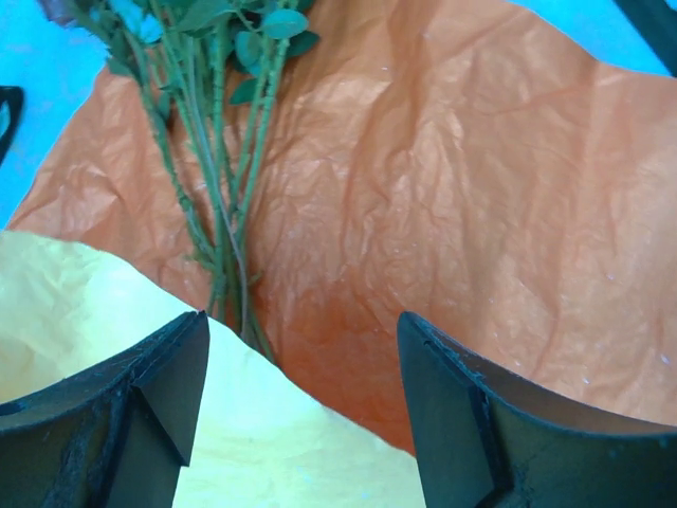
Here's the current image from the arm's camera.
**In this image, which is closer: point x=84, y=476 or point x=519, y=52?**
Point x=84, y=476

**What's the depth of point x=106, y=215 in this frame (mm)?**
Approximately 404 millimetres

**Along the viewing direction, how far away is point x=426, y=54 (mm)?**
Approximately 284 millimetres

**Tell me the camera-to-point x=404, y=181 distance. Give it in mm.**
Approximately 305 millimetres

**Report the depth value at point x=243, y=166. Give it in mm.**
Approximately 343 millimetres

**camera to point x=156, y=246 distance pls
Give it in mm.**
Approximately 373 millimetres

